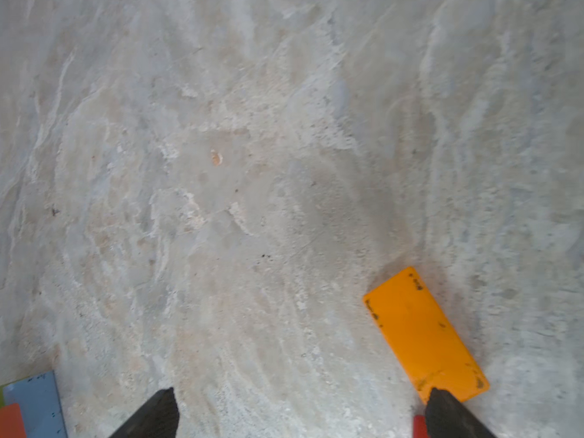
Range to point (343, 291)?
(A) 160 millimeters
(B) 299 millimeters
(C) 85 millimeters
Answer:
A
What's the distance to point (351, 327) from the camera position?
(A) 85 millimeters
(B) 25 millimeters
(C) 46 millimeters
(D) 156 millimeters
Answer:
D
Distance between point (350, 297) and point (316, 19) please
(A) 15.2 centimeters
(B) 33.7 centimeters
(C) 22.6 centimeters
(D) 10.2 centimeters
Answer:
A
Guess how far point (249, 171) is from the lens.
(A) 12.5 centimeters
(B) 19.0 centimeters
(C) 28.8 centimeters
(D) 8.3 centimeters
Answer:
B
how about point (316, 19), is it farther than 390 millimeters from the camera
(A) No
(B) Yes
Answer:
A
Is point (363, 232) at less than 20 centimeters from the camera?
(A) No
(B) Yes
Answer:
B
